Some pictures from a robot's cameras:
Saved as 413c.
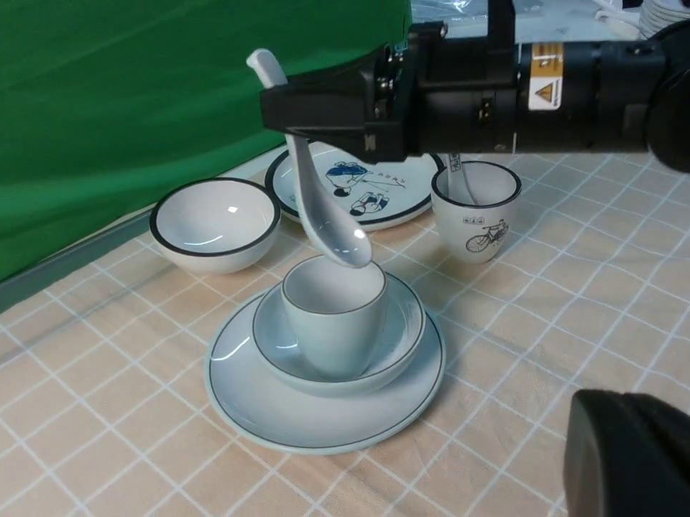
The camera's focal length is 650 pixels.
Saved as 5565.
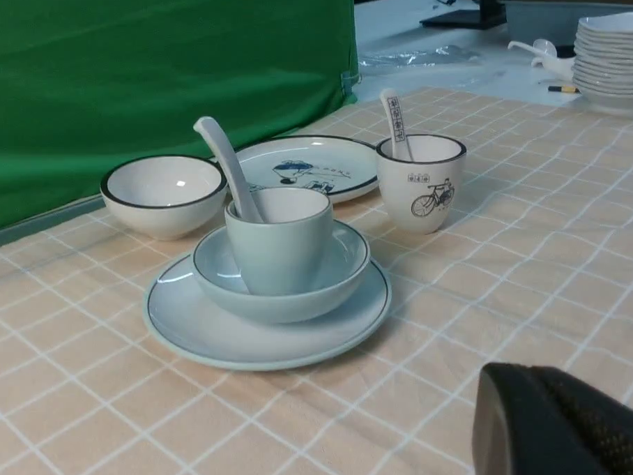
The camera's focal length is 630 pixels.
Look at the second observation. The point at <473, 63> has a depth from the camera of 1.175 m.
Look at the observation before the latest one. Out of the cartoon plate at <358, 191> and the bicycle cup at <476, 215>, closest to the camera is the bicycle cup.
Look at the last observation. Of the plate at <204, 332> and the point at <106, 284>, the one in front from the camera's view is the plate at <204, 332>.
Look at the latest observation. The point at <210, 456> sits 0.344 m from the camera.
